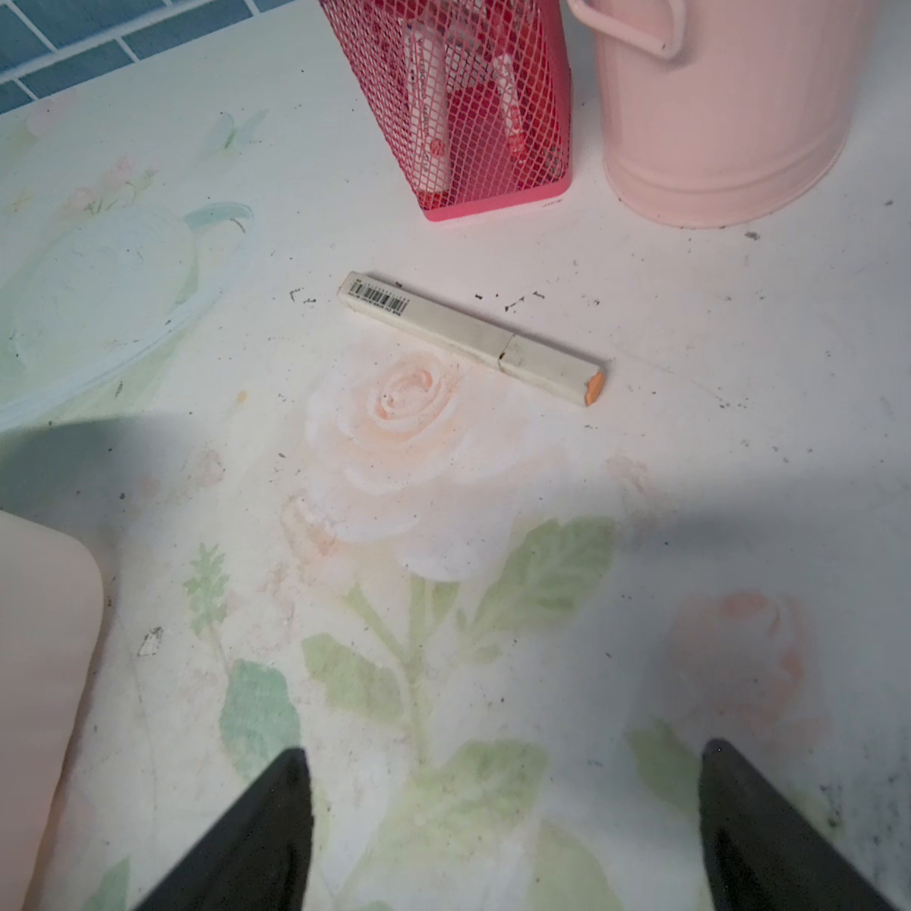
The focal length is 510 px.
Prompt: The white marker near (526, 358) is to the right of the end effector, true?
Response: yes

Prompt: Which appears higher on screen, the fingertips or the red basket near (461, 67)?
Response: the red basket near (461, 67)

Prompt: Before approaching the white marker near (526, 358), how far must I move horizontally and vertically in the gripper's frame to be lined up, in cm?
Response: right by 1.2 centimeters and up by 3.6 centimeters

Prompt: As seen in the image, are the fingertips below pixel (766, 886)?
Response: no

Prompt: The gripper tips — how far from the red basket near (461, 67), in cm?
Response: roughly 21.0 centimeters

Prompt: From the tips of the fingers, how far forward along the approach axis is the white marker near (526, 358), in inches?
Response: roughly 5.2 inches

